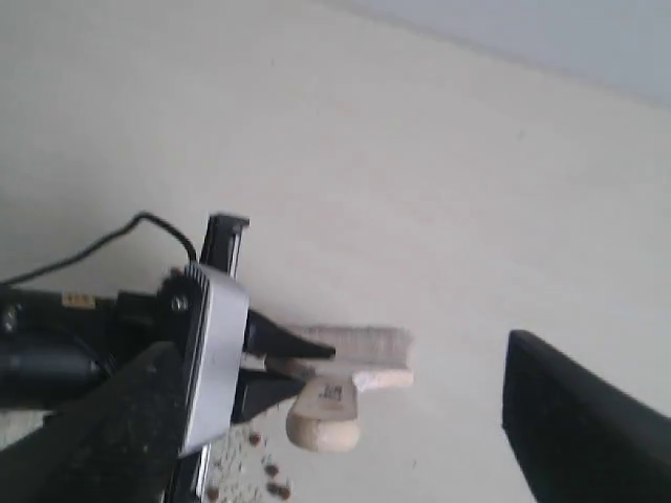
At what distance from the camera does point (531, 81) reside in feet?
1.443

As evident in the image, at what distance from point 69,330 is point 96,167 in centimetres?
29.9

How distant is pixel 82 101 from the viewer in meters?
0.483

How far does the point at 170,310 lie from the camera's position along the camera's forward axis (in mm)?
208

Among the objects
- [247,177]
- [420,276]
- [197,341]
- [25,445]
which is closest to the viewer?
[25,445]

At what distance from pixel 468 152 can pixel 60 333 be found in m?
0.331

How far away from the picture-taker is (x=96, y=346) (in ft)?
0.669

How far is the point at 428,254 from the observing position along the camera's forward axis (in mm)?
406

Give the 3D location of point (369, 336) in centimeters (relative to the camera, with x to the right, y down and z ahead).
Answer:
(2.7, 8.0, 39.1)

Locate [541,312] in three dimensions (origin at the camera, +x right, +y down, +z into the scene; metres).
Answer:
(0.153, 0.061, 0.384)

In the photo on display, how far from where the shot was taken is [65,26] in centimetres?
51.0

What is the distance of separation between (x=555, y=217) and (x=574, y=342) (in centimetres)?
9.5

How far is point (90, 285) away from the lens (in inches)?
16.86

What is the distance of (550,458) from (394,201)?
0.332 meters

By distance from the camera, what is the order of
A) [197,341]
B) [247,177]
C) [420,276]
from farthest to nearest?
[247,177]
[420,276]
[197,341]

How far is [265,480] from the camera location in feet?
1.209

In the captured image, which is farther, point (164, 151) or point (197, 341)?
point (164, 151)

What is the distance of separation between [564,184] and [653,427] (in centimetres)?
36.5

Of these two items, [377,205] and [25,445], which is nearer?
[25,445]

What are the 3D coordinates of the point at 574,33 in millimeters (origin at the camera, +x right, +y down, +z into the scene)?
(180, -149, 392)

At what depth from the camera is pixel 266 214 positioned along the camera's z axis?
43.2 cm

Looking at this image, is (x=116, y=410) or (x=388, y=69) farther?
(x=388, y=69)

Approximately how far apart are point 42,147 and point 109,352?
34.3 cm
